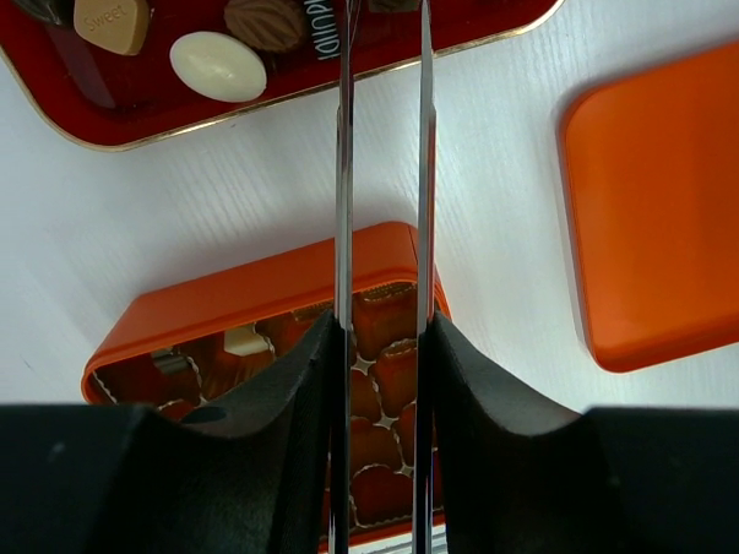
Prompt: In the image, to move the brown leaf to the orange grid box seen at 245,291, is the direction down or up?
Response: down

Prompt: Direction check: does moving the dark red tray seen at 490,3 to the brown leaf mean going left or right in the image?
Response: left

Prompt: The brown leaf: which way does the tan square have to move to get there, right or left?
Response: right

Prompt: To bring the orange grid box seen at 245,291 to the tan square, is the motion to the right or to the left in the image?
Response: left

Prompt: Which way in the image, up or down, should the robot move the tan square to put it at the orange grid box seen at 245,291?
Response: down

Prompt: Determine whether the orange grid box seen at 245,291 is down or up from the dark red tray seen at 490,3 in the image.
Response: down

